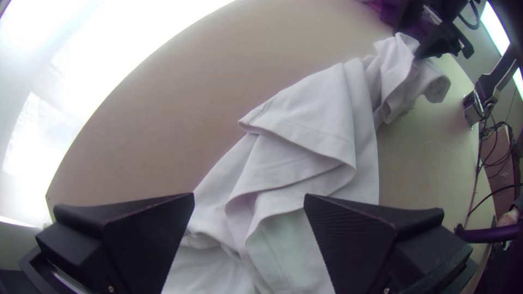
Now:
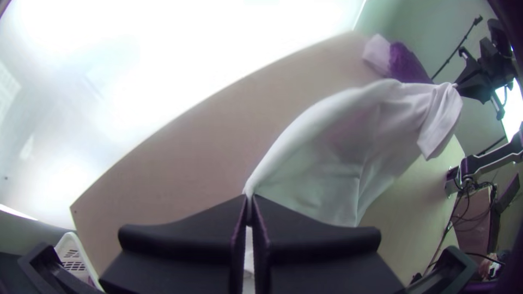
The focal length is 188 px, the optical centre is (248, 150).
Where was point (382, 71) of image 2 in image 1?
out of view
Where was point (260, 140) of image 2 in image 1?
[220, 69]
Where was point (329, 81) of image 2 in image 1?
[300, 9]
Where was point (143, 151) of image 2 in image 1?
[100, 115]
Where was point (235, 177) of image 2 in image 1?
[191, 113]
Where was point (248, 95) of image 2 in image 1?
[206, 33]
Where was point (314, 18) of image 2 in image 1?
out of view
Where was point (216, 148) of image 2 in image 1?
[169, 89]
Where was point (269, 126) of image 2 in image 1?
[230, 54]
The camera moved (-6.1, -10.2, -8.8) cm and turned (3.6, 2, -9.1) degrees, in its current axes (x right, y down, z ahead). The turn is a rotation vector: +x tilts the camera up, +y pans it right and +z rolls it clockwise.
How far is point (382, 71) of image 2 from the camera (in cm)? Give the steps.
In image 1: out of view, so can't triangulate
Estimated depth ~ 47.3 cm
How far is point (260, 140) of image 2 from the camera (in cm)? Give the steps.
In image 1: (220, 69)
Lens distortion: too large to triangulate
Estimated depth ~ 38.6 cm
